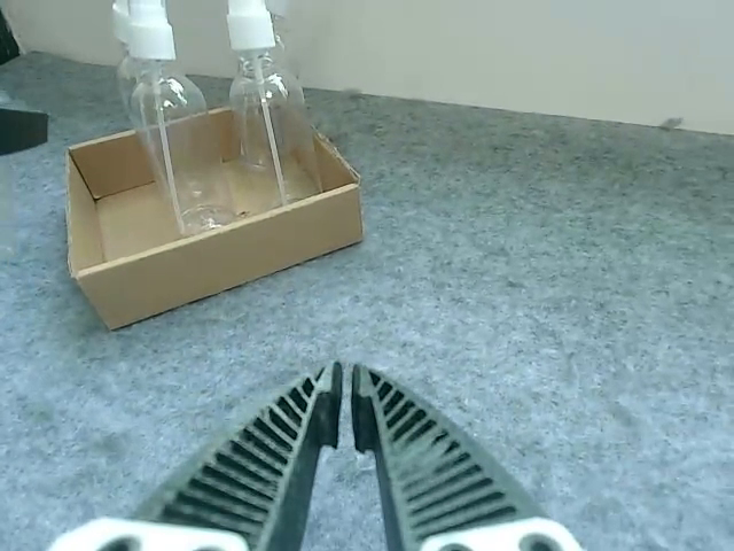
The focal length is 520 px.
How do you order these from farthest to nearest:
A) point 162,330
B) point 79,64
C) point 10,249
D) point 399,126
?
point 79,64
point 399,126
point 10,249
point 162,330

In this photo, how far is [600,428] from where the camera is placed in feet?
0.705

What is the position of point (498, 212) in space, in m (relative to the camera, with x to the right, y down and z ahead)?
(0.075, -0.040, 0.330)

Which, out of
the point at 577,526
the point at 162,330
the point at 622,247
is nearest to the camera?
the point at 577,526

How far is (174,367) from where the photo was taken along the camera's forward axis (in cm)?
25.5

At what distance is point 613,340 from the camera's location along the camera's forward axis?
24.8 centimetres

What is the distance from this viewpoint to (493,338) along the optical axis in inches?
10.03

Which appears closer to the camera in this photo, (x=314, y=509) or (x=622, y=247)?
(x=314, y=509)

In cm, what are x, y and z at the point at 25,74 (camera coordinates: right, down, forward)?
(-40.4, -23.1, 58.7)

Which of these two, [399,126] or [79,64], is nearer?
[399,126]

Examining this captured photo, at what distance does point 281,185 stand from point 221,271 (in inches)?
2.51

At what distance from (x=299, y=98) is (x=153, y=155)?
0.301 ft

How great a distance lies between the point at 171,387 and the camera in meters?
0.247

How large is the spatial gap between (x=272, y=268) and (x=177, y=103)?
0.103 metres

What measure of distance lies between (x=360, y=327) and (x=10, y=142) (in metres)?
0.163

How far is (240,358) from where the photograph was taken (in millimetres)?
257

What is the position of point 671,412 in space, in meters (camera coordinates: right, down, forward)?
(0.122, 0.057, 0.218)

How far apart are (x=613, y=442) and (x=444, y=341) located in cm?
8.5

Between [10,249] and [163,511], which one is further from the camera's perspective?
[10,249]

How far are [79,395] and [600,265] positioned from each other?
0.903 feet

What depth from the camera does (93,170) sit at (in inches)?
14.10

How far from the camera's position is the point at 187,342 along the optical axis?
0.267 m

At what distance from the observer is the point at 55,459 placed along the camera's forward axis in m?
0.222
